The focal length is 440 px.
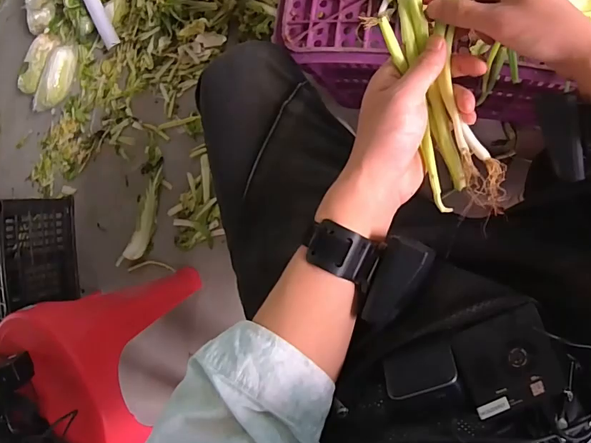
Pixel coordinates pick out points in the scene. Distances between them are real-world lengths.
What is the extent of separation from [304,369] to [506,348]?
6.19 inches

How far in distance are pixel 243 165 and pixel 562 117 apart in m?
0.297

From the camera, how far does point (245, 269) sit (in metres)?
0.435

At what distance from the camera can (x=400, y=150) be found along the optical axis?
1.048 feet

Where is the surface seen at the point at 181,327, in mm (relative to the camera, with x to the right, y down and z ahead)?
(-291, 249, 1044)

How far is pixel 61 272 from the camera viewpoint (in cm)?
116.1

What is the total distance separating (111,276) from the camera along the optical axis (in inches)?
47.69

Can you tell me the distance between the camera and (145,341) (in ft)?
3.287

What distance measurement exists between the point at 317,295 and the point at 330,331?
3.3 centimetres

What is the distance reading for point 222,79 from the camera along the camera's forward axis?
46.9cm

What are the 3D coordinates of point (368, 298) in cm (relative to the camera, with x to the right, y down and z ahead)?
(5.7, 6.0, 33.7)

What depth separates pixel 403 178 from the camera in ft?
1.111

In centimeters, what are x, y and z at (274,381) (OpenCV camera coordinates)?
(-1.9, 11.7, 31.3)

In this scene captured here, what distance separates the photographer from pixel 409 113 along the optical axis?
30.9cm

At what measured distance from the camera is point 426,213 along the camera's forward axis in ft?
1.247
